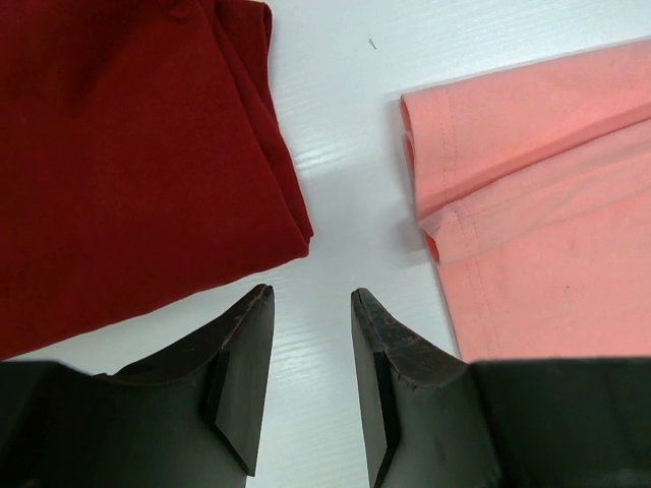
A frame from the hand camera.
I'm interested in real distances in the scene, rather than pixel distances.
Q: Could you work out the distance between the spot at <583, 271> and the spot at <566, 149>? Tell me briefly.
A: roughly 0.074 m
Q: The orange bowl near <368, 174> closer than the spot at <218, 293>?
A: I can't tell, because I don't see any orange bowl.
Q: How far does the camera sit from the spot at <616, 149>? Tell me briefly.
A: The depth is 0.221 m.
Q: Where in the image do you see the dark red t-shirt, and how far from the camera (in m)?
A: <122, 163>, 0.199 m
